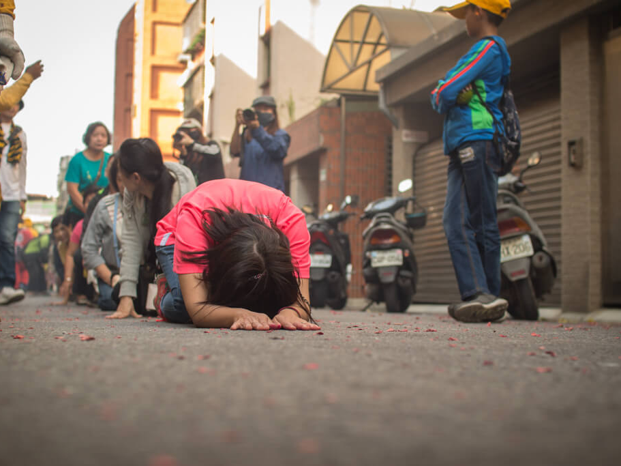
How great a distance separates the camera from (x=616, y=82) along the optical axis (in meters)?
6.53

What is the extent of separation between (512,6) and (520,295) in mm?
3626

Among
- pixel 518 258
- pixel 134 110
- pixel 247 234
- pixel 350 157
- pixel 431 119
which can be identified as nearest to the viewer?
pixel 247 234

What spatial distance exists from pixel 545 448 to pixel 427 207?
31.5 ft

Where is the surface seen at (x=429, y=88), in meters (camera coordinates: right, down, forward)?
(1.73, -2.09, 10.22)

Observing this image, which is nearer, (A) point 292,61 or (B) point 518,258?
(B) point 518,258

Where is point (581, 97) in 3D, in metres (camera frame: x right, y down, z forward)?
(2.56, -1.28, 6.70)

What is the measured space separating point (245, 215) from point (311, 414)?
2.14 m

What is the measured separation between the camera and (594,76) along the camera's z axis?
6.68m

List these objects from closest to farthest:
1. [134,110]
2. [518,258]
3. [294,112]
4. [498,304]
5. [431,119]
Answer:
[498,304] < [518,258] < [431,119] < [294,112] < [134,110]

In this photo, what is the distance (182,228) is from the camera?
3.34 metres

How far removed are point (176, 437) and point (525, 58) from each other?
793 centimetres

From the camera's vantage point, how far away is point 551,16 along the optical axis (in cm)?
721

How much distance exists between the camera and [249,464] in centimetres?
104

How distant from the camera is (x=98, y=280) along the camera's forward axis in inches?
265

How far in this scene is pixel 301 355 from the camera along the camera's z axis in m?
2.18

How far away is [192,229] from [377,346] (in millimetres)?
1175

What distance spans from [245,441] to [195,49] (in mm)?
30938

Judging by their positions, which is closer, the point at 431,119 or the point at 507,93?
the point at 507,93

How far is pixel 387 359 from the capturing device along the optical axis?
2140mm

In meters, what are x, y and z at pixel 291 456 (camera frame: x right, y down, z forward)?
(-0.03, 0.34, 1.08)

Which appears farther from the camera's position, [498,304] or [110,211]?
[110,211]

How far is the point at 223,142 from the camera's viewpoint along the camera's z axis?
2457 cm
